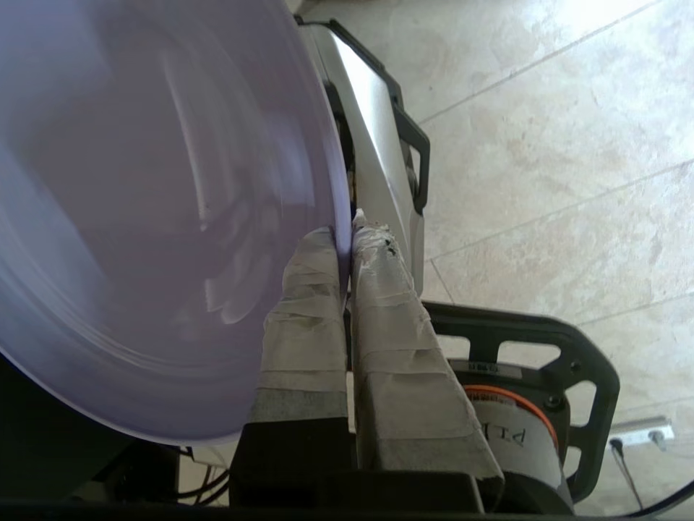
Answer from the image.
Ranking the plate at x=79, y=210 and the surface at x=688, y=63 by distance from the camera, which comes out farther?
The surface at x=688, y=63, by depth.
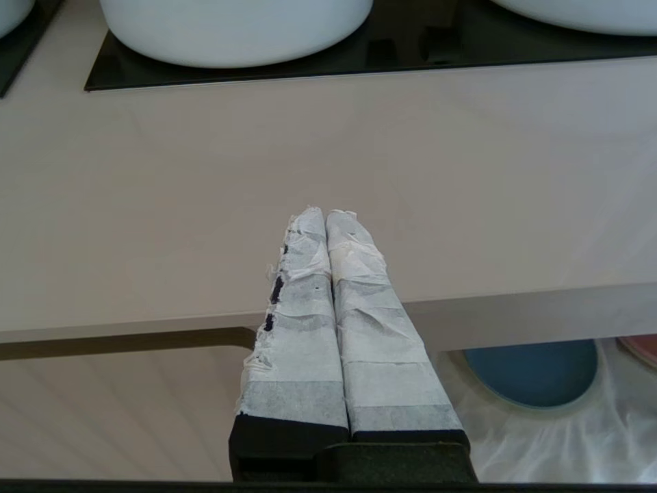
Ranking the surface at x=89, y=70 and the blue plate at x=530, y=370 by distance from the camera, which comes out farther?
The blue plate at x=530, y=370, by depth.
